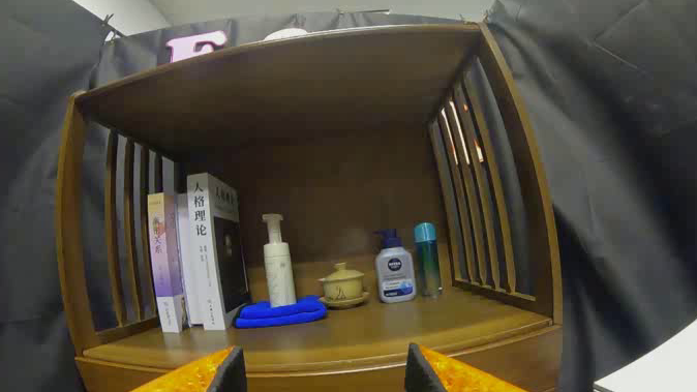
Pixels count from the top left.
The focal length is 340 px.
Please tell me the depth of the blue cloth at [281, 311] as seen from the camera. (in cm) 45.2
Could you work out the distance between point [542, 236] and the wooden cabinet at [323, 381], in cm? 26.0
Which sits in front relative to the camera, point [526, 77] or point [277, 4]? point [526, 77]
What distance is there between point [277, 4] and the small lidded cup at [343, 284], in cm? 229.8
Say the depth of the small lidded cup at [343, 284]. (in cm) 53.4
In this image, which is closer: the wooden cabinet at [323, 381] or the countertop stand books at [189, 252]? wooden cabinet
Point [244, 100] or the white-and-blue bottle at [394, 268], farther from camera? white-and-blue bottle at [394, 268]
